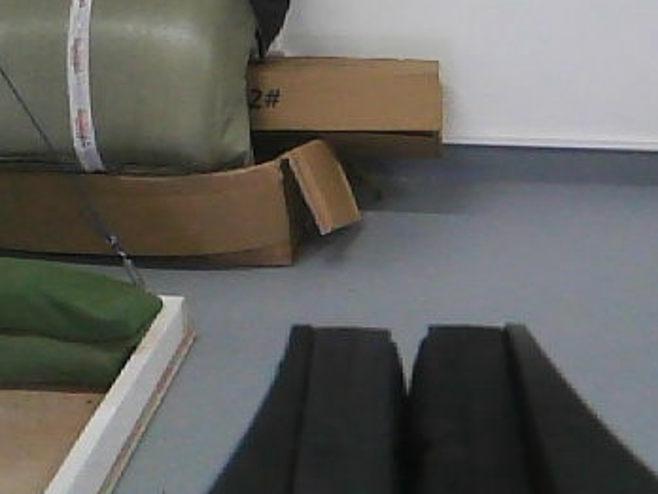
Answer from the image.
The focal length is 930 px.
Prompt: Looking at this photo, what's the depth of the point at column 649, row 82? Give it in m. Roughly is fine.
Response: 2.30 m.

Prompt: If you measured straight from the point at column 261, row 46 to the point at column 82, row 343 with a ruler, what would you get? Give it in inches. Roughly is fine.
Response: 36 in.

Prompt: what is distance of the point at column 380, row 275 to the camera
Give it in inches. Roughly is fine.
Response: 80 in.

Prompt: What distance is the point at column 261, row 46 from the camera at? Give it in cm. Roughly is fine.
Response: 224 cm.

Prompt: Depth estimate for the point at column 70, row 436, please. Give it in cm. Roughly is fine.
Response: 156 cm.

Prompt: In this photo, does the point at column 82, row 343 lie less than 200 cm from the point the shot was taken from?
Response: Yep.

